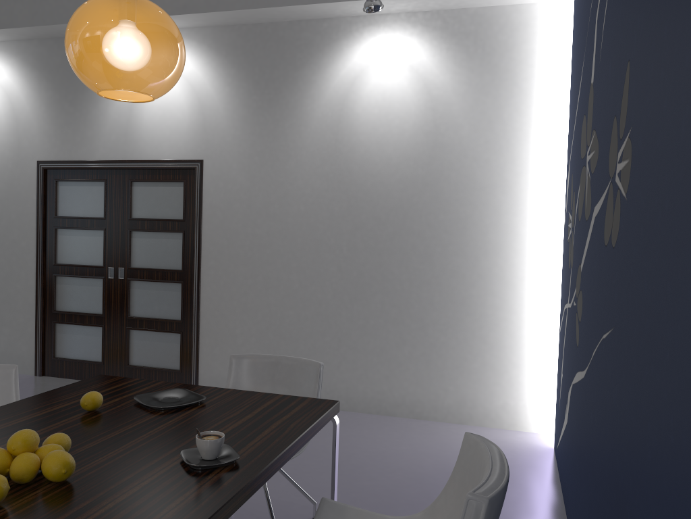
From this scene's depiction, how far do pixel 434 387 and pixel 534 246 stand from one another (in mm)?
1329

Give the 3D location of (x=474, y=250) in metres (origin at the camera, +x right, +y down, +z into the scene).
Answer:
(0.99, -0.07, 4.60)

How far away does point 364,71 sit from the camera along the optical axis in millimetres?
4795

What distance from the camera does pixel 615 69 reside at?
83.2 inches

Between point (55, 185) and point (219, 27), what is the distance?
2.17 metres

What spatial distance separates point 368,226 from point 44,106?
335 cm

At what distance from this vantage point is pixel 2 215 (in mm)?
5824

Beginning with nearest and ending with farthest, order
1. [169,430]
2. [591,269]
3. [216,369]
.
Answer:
[169,430] < [591,269] < [216,369]

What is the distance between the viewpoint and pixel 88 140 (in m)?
5.53

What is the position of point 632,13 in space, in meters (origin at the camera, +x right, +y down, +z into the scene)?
(0.88, -0.75, 1.82)

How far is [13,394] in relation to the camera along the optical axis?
2710mm

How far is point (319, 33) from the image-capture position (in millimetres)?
4889

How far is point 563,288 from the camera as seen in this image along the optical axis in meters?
3.94

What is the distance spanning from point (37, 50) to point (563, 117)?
4.78 meters

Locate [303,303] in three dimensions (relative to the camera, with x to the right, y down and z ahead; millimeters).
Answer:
(-346, 369, 4994)

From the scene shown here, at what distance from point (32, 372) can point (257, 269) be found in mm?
2582

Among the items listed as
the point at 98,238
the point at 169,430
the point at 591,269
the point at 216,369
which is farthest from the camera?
the point at 98,238

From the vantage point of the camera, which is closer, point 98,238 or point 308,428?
point 308,428

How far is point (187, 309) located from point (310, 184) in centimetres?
158

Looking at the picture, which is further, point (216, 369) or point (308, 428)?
point (216, 369)

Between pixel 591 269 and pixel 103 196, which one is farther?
pixel 103 196

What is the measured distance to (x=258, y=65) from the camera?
504 centimetres

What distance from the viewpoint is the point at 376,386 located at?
15.9 feet
